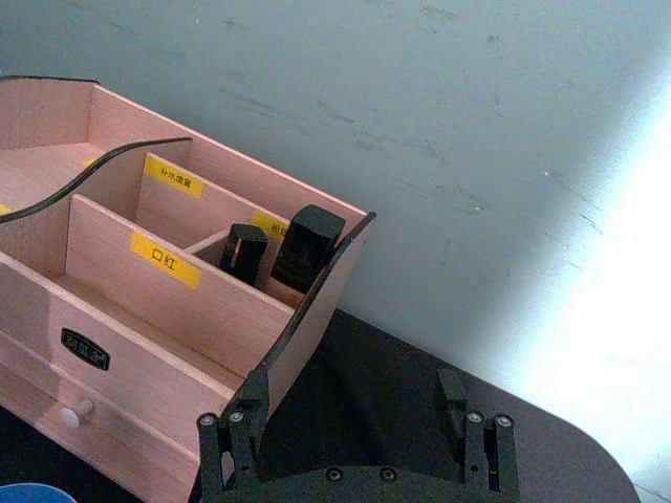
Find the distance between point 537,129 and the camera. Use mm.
around 342mm

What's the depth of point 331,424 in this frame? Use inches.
around 11.8in

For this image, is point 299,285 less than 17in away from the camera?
yes

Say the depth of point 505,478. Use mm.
around 115mm

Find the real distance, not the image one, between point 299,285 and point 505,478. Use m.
around 0.153m

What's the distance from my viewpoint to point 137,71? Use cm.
around 42.7cm

